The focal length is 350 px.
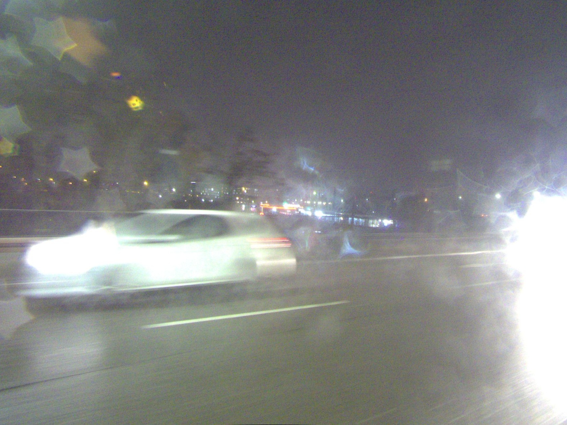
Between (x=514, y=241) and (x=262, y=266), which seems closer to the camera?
(x=262, y=266)

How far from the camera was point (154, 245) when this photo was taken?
217 inches

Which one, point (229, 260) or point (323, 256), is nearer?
point (229, 260)

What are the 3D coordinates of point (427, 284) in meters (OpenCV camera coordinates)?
(2.95, 1.42, 7.24)

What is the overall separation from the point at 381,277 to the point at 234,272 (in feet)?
12.0

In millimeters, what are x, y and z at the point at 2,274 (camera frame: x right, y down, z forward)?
(-5455, 1158, 6601)

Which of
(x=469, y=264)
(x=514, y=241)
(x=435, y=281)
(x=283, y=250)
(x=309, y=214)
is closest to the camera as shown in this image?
(x=283, y=250)

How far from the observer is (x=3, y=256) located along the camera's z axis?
7.96 metres

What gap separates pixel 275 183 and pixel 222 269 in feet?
42.1

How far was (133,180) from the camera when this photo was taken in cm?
1237

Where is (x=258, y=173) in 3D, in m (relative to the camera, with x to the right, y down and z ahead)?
(-1.15, -1.72, 15.71)

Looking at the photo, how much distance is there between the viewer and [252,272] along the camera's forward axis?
6.37 metres

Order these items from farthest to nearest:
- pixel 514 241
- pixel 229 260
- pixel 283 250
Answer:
pixel 514 241, pixel 283 250, pixel 229 260

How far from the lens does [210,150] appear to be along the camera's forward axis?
1627 centimetres

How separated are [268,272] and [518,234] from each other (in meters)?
16.7

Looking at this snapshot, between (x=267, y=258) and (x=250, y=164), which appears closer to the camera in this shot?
(x=267, y=258)

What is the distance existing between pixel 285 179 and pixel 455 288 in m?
12.6

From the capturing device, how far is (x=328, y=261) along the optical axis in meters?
10.5

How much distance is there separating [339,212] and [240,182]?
5041 millimetres

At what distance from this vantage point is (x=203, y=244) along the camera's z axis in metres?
5.92

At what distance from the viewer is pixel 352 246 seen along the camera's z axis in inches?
469

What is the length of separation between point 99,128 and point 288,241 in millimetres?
10822

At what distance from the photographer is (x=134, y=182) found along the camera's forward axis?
12.5m
